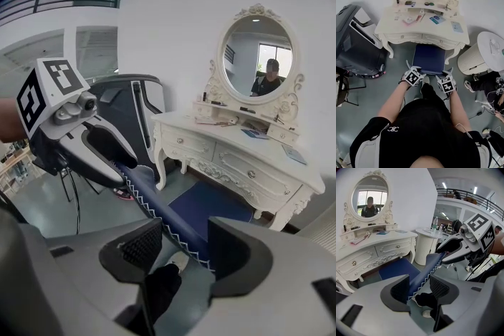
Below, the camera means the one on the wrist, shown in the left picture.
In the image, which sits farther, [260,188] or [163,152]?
[163,152]

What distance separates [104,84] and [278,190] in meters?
1.07

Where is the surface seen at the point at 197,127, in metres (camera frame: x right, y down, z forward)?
(0.142, -0.195, 0.488)

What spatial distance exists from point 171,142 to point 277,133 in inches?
24.43

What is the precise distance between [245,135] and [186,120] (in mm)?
340

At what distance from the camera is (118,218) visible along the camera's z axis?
925 mm

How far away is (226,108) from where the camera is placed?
56.6 centimetres

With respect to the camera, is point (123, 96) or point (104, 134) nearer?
point (104, 134)

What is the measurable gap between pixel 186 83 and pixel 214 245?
108.7cm

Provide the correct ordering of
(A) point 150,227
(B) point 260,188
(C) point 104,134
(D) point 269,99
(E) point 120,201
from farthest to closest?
(E) point 120,201
(D) point 269,99
(B) point 260,188
(C) point 104,134
(A) point 150,227

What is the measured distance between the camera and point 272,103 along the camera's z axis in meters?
0.41

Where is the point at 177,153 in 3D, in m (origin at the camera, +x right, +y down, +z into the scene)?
(0.062, -0.090, 0.670)

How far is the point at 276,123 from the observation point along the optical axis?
0.37 m

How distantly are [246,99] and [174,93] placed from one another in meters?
0.68

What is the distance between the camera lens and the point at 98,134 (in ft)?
0.54

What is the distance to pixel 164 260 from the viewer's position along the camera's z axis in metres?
0.67

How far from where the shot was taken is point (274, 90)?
36.7 centimetres

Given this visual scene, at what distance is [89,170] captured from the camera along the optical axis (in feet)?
0.38

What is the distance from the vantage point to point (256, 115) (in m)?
0.48

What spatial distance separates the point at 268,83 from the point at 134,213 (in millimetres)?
1422

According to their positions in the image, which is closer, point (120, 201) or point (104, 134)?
point (104, 134)

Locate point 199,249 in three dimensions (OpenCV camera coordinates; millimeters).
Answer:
(25, 72, 80)

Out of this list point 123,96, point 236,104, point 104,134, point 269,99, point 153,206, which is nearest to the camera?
point 153,206
